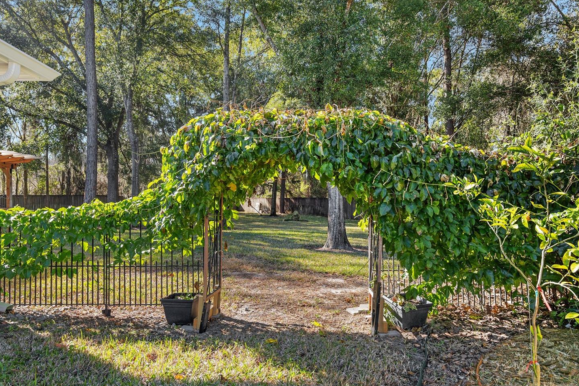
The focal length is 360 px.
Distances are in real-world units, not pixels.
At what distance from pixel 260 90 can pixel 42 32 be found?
1101cm

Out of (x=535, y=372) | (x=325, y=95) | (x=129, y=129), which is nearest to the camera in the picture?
(x=535, y=372)

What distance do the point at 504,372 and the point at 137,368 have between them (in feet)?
10.5

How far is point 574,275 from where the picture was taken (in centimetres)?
390

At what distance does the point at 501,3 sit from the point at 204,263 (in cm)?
1250

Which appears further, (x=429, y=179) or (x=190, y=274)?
(x=190, y=274)

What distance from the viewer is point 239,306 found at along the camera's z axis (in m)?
5.36

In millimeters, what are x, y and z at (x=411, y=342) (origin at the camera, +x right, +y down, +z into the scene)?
(1347, 1649, 3930)

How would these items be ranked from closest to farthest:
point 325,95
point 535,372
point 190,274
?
1. point 535,372
2. point 190,274
3. point 325,95

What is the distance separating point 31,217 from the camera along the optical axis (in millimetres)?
4583

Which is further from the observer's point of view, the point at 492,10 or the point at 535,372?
the point at 492,10

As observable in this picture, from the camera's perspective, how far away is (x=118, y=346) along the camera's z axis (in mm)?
3643

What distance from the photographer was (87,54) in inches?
468

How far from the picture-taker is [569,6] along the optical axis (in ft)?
38.3

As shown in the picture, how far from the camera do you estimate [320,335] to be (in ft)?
13.7

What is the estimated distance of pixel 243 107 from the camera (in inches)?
168

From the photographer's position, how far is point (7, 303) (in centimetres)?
487

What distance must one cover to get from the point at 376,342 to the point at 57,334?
138 inches

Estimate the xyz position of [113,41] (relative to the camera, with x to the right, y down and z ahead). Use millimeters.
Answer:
(-7617, -6565, 15998)

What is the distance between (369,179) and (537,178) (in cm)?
180

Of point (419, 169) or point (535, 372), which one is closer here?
point (535, 372)

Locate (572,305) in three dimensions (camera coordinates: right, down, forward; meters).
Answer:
(3.17, 1.26, 3.97)

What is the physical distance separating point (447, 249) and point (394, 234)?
0.64 metres
